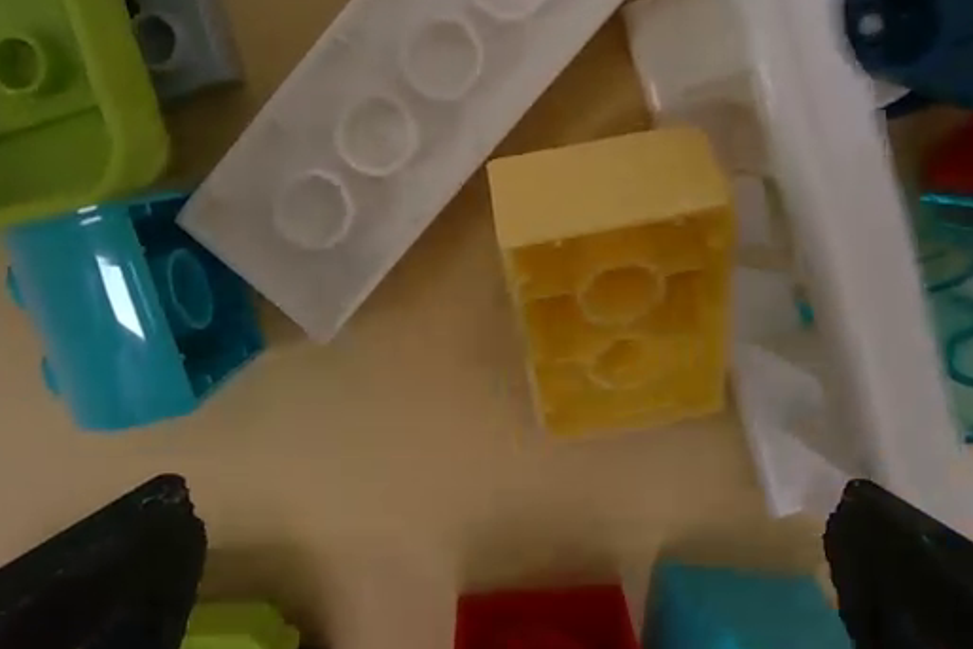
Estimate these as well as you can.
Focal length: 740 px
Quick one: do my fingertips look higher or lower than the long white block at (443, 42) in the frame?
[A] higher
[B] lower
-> B
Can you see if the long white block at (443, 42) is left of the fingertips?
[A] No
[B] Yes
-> B
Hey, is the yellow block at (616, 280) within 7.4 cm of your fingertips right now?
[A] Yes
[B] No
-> A
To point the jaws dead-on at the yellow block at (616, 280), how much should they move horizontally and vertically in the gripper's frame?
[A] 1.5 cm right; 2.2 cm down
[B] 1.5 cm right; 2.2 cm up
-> B
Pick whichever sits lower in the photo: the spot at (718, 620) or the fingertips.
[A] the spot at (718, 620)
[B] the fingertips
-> A
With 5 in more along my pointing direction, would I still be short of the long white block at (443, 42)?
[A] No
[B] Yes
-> A
